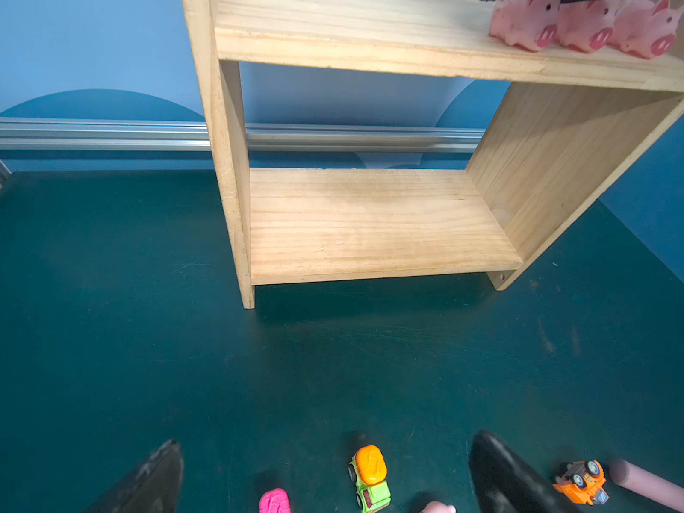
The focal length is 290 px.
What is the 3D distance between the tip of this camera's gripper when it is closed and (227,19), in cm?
20.7

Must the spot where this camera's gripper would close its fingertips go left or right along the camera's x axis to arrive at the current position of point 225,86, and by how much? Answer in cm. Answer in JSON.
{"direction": "left", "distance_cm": 7.2}

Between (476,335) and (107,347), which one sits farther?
(476,335)

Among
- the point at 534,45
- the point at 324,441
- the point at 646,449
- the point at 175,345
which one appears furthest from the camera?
the point at 646,449

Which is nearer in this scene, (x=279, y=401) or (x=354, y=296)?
(x=279, y=401)

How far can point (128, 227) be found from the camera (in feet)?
1.368

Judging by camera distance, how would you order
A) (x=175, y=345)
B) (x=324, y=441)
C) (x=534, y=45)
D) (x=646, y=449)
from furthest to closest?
1. (x=646, y=449)
2. (x=175, y=345)
3. (x=324, y=441)
4. (x=534, y=45)

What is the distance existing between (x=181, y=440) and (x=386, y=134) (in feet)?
1.684

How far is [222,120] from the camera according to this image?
19.7 centimetres

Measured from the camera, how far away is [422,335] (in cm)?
39.3

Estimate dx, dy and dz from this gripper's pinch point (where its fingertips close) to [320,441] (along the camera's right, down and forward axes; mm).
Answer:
(-16, 126, 202)

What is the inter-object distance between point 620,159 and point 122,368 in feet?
1.851

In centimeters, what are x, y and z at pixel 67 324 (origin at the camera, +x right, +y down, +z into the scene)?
(-32.7, 7.5, 31.5)

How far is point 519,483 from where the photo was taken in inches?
2.69

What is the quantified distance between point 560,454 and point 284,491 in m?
0.321

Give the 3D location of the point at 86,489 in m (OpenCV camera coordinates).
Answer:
(-0.234, 0.198, 0.228)

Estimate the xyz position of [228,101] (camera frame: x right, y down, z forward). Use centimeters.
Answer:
(-8.0, -10.0, 20.5)

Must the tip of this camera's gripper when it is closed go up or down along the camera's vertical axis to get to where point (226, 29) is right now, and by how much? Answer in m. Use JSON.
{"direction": "up", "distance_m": 0.172}

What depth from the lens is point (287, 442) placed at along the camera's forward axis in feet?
0.932

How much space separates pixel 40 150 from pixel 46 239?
12.2 cm

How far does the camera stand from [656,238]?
0.616 metres

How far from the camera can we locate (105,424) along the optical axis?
26.2 cm

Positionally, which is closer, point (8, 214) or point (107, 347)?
point (107, 347)

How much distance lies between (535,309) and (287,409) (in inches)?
15.71

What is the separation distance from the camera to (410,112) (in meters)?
0.562

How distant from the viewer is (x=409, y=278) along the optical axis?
453 millimetres

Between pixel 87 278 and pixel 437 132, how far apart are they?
0.598 meters
